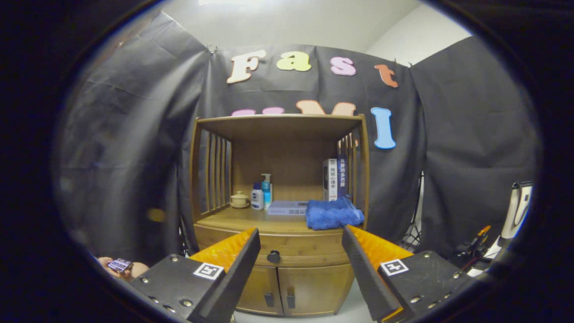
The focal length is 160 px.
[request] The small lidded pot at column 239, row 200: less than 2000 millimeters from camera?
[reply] yes
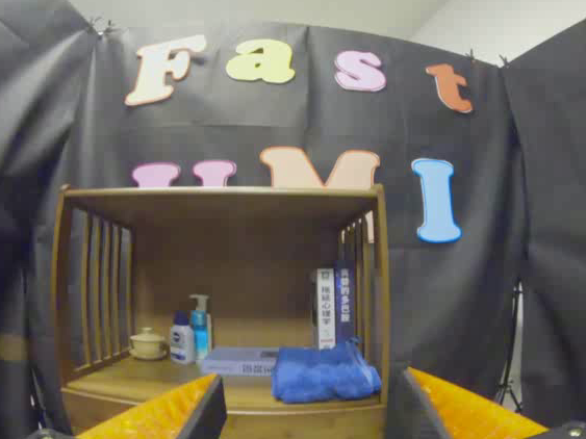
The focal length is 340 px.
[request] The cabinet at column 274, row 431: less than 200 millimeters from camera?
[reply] no
